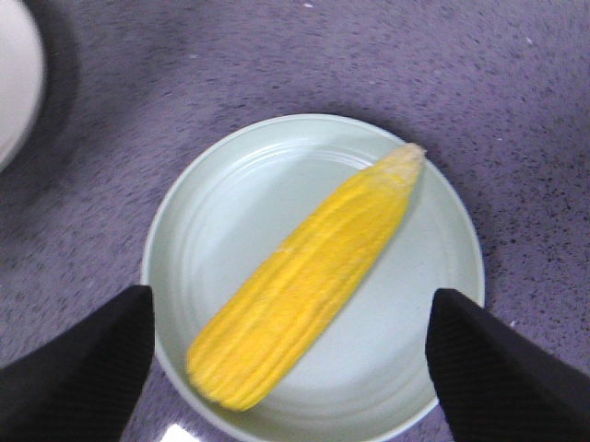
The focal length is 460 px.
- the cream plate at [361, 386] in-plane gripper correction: 36 mm to the right / 108 mm down
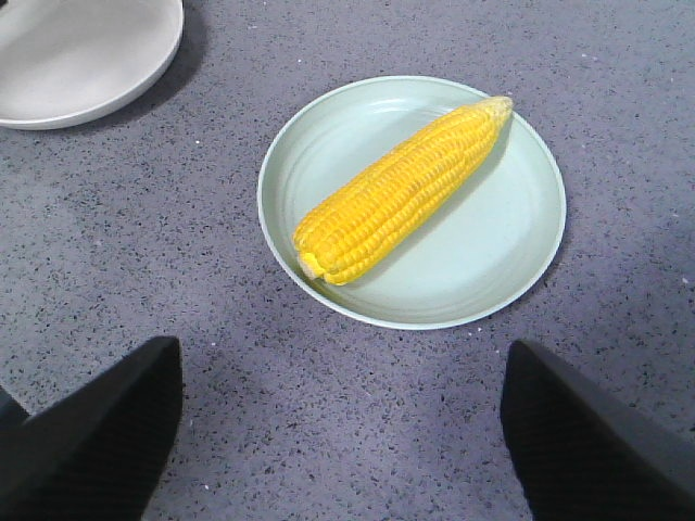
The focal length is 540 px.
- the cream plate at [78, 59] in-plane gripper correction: 199 mm to the left / 53 mm up
